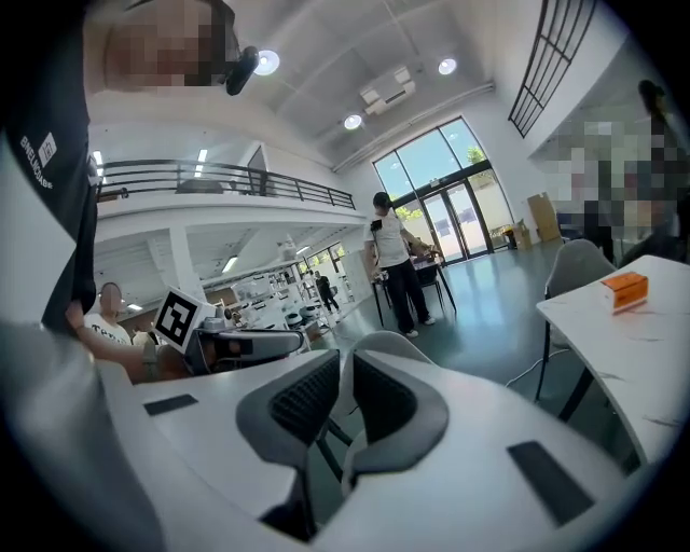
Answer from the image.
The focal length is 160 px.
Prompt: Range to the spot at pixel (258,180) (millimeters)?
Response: 3016mm or so.

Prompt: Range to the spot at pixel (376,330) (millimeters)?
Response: 2525mm or so.

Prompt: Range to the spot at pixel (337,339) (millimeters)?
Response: 2743mm or so.

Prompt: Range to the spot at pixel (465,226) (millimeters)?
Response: 4255mm or so.

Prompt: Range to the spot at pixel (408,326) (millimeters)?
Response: 2045mm or so.

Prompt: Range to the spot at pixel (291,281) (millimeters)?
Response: 3174mm or so.

